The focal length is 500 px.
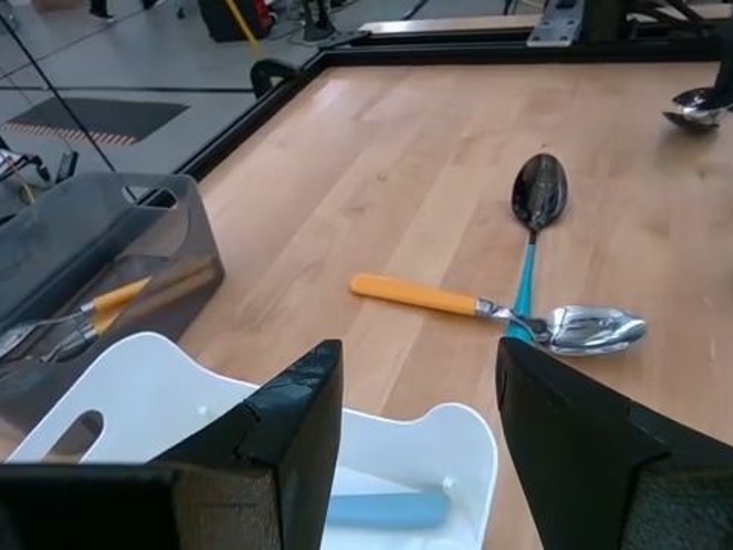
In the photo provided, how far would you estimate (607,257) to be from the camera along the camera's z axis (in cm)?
34.0

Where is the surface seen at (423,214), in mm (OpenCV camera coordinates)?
(48, -51, 417)

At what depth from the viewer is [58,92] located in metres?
3.678

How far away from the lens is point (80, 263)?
41.9 centimetres

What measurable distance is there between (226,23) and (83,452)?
431.6 cm

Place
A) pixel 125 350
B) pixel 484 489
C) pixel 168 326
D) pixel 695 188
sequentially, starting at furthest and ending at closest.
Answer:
pixel 695 188, pixel 168 326, pixel 125 350, pixel 484 489

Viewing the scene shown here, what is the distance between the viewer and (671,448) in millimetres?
60

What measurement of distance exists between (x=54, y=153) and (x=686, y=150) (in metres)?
3.282

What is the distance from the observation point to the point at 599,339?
0.891 ft

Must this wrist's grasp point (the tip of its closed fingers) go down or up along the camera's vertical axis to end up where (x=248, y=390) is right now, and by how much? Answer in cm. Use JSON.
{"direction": "down", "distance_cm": 3.7}

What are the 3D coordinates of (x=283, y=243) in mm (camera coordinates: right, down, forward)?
(-71, -27, 422)

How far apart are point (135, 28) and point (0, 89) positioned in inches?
61.23

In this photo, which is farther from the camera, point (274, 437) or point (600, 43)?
point (600, 43)

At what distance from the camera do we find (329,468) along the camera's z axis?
0.291ft

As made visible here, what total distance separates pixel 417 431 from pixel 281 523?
0.150 meters

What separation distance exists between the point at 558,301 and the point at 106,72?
4553 millimetres

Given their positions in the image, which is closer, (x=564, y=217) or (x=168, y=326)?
(x=168, y=326)

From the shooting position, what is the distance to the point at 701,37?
52.1 centimetres

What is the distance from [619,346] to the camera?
0.269m

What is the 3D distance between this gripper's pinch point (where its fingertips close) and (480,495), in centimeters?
9.5

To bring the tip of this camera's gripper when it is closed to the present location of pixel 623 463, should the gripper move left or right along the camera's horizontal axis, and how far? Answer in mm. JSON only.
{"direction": "right", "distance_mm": 21}

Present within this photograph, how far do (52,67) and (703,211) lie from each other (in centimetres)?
526.0

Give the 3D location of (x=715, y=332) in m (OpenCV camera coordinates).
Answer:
(0.200, 0.033, 0.280)

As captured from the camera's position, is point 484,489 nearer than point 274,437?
No

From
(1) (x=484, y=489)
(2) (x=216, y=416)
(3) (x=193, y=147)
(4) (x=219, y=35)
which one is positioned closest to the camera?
(1) (x=484, y=489)

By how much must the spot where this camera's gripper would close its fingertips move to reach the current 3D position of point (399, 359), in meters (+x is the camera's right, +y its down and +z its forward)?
(0.010, 0.033, 0.198)

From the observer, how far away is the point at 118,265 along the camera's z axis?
43.8 centimetres
